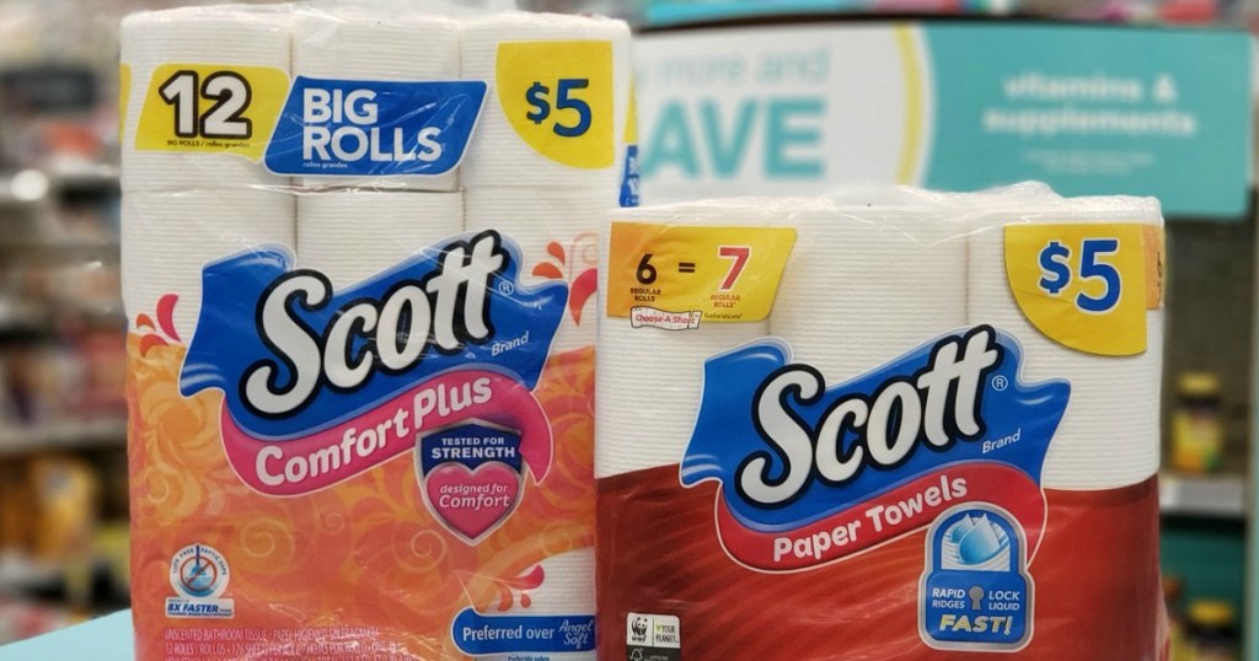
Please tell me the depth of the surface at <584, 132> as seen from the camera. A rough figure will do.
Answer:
Approximately 1.2 m.
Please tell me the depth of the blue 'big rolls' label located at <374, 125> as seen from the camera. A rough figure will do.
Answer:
Approximately 1.2 m.
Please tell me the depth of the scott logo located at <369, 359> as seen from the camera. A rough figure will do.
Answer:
Approximately 1.2 m.
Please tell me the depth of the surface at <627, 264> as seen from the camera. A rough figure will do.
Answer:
Approximately 1.2 m.
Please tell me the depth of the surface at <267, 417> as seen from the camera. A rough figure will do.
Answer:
Approximately 1.2 m.
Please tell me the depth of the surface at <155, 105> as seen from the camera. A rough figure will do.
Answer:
Approximately 1.2 m.
